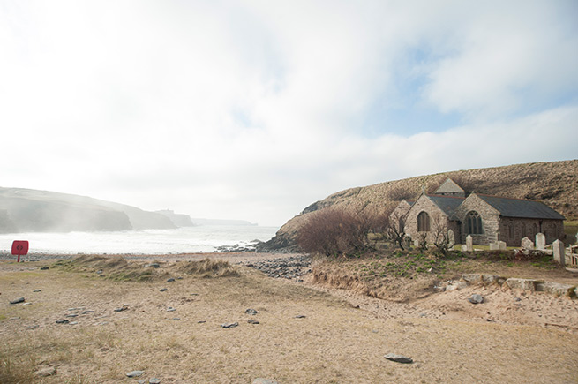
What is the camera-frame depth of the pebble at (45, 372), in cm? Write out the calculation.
Edge pixels: (34, 374), (57, 370)
Actual size across the line of sight ≈ 40.0 cm
Size in the image = √((57 - 34)² + (374 - 370)²) = 23 px
Focal length ≈ 280 px
Distance = focal length × actual size / size in the image = 280 × 40.0 / 23 = 487.0 cm
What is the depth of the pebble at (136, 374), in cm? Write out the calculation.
Edge pixels: (125, 374), (144, 373)
Actual size across the line of sight ≈ 32.8 cm
Size in the image = √((144 - 125)² + (374 - 373)²) = 19 px
Distance = focal length × actual size / size in the image = 280 × 32.8 / 19 = 483.4 cm
